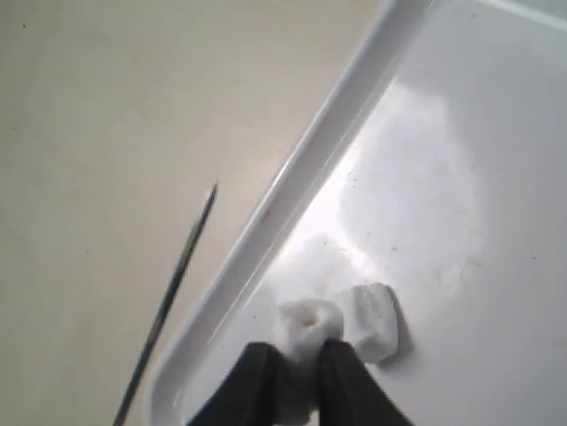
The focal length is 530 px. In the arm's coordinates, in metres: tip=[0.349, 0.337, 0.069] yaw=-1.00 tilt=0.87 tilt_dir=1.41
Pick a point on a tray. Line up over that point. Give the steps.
Tray: pixel (468, 174)
Spot straight below the gripper: (299, 380)
Gap right in the image ≈ 0.006 m
Gap up in the image ≈ 0.067 m
Image right, in the arm's axes = (cos(yaw), sin(yaw)) = (cos(-1.00), sin(-1.00)) = (0.540, -0.841)
Image up, in the arm's axes = (-sin(yaw), cos(yaw)) = (0.841, 0.540)
Move = gap right × image right + gap up × image up = 0.006 × (0.540, -0.841) + 0.067 × (0.841, 0.540) = (0.060, 0.031) m
Target = tip + move = (0.349, 0.337) + (0.060, 0.031) = (0.409, 0.368) m
Distance to move = √(0.060² + 0.031²) = 0.068 m
Lined up to begin with (within 0.02 m)? 0.068 ≥ 0.02, so no
